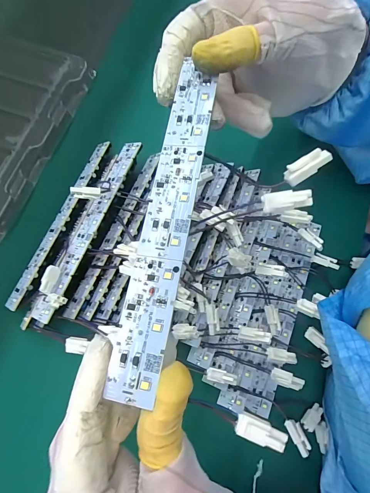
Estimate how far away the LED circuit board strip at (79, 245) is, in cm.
28.5
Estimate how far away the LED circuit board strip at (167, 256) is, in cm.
15.1
